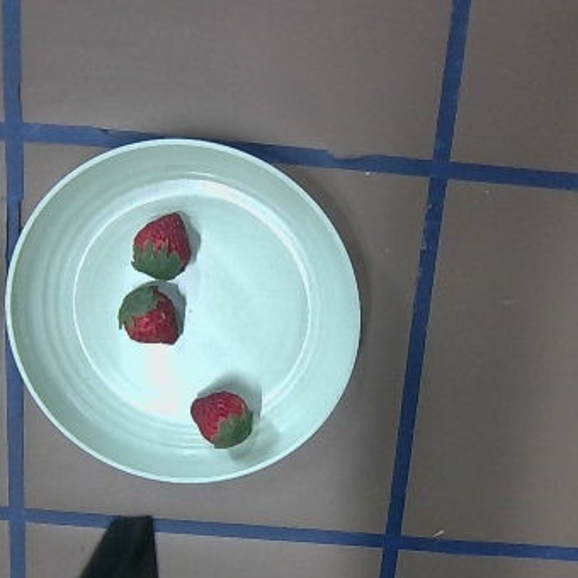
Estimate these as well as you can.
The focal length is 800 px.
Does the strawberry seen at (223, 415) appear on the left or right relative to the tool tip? The strawberry seen at (223, 415) lies to the gripper's left.
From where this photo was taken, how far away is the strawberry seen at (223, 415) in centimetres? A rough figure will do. The depth of the strawberry seen at (223, 415) is 45 centimeters.
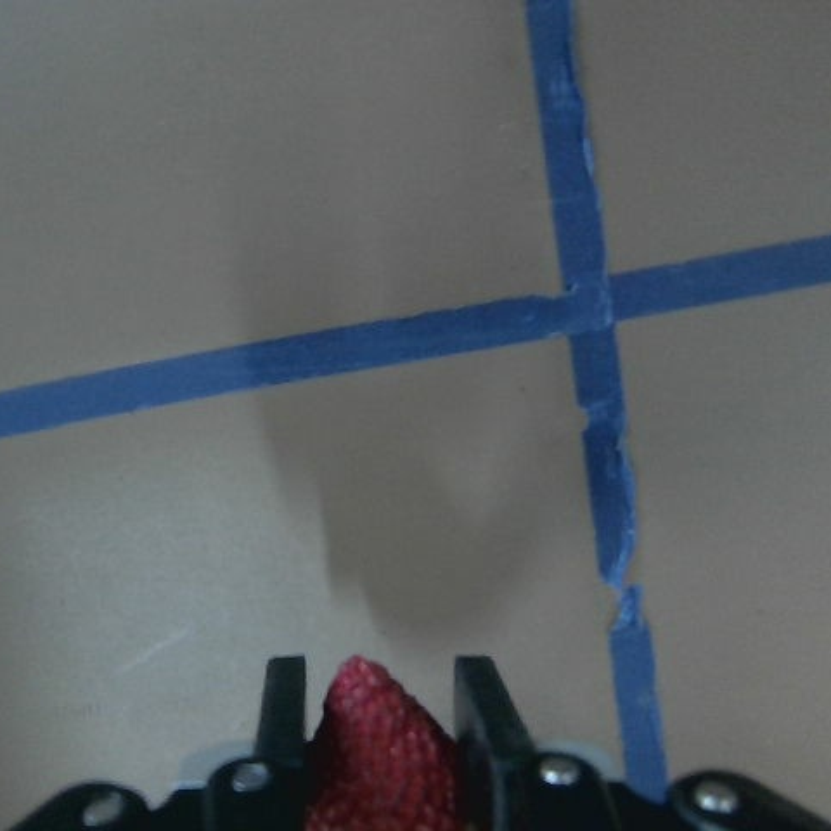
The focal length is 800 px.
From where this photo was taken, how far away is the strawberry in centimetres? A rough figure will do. The depth of the strawberry is 14 centimeters.
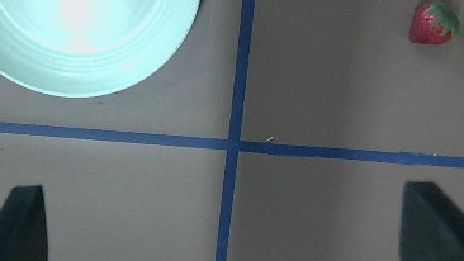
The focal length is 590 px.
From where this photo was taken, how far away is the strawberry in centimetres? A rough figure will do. The depth of the strawberry is 42 centimeters.
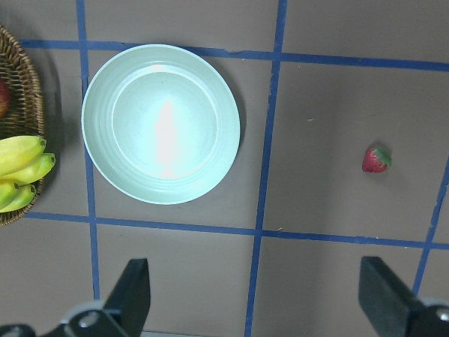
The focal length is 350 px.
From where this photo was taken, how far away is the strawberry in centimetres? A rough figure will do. The depth of the strawberry is 42 centimeters.
